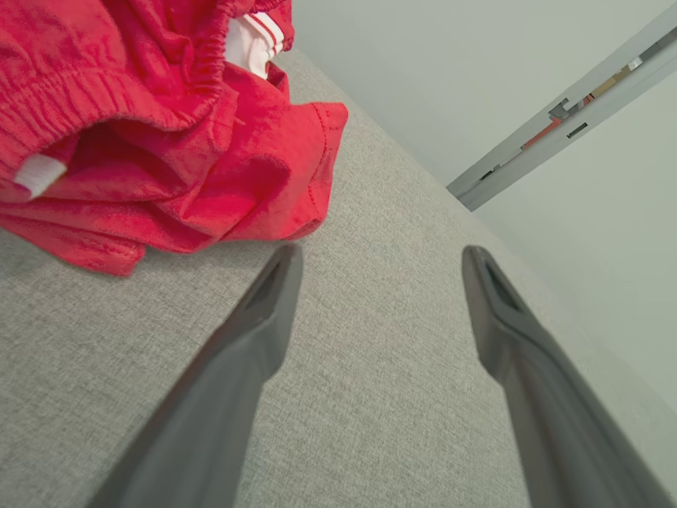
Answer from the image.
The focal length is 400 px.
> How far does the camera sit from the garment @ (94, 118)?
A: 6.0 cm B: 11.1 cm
B
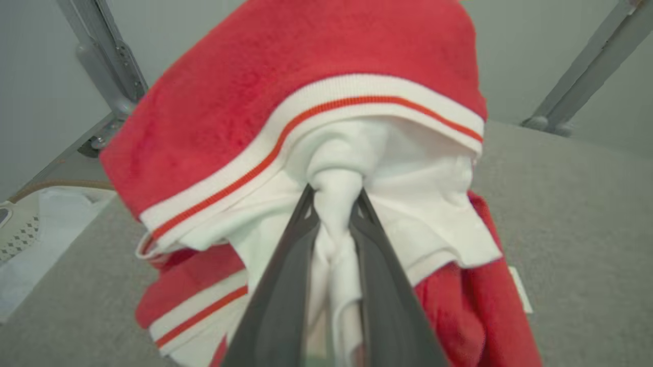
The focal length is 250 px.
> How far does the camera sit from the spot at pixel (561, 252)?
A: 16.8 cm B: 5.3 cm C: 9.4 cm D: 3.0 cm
A
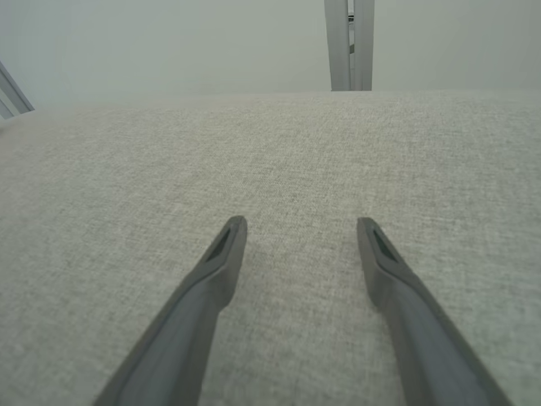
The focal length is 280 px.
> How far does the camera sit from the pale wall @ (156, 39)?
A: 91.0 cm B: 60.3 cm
B
